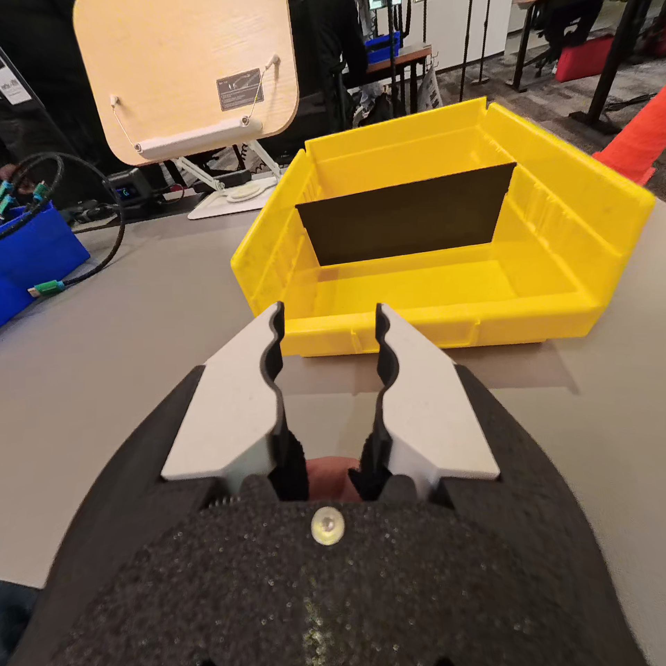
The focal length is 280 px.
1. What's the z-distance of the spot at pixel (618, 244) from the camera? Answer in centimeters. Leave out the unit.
13.7
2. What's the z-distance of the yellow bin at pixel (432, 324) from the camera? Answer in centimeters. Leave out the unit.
17.3
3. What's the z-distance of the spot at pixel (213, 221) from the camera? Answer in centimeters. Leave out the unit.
53.6
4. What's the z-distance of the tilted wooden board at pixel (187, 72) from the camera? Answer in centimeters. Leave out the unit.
41.9
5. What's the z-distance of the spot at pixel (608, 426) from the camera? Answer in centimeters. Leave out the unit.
15.8
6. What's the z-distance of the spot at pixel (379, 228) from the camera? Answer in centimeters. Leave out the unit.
28.8
